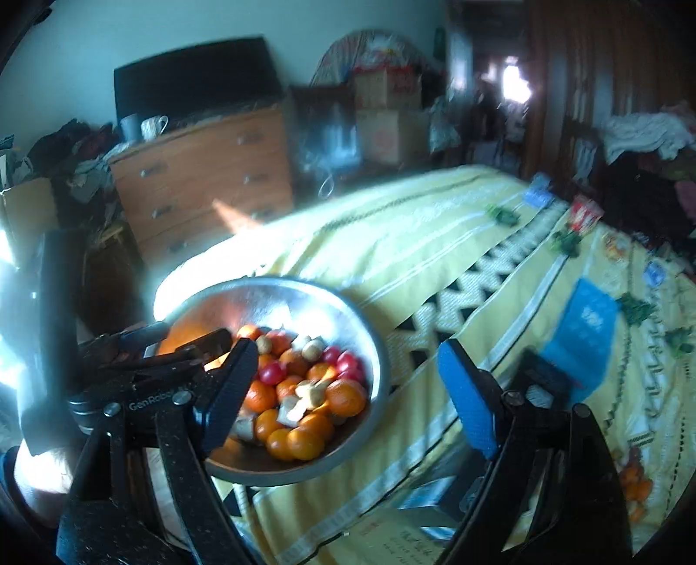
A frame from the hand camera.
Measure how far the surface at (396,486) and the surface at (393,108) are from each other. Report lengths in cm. 169.8 cm
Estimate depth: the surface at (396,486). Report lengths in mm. 209 mm
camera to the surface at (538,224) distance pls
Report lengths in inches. 26.6 in
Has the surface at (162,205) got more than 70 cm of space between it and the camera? yes
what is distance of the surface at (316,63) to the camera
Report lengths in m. 1.268 m
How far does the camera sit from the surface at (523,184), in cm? 95.3 cm
